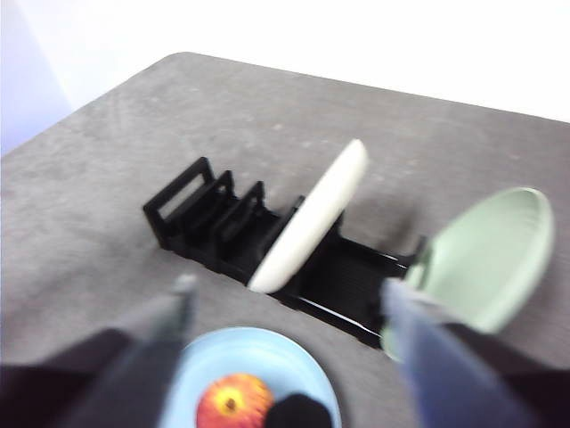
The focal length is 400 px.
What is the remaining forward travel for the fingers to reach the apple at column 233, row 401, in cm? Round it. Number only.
14
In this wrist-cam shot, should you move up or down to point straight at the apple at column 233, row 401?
down
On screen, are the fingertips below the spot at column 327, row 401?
no
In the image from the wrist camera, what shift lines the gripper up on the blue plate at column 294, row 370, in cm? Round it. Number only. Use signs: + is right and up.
[0, -23]
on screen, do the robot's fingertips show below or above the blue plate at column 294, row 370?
above
